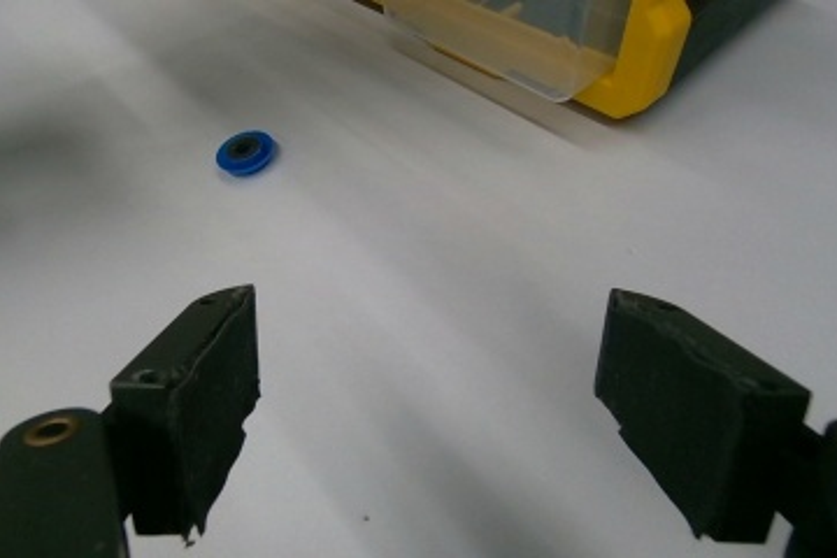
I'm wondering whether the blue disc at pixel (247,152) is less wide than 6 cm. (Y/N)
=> Y.
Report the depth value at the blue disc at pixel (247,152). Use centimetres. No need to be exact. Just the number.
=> 25
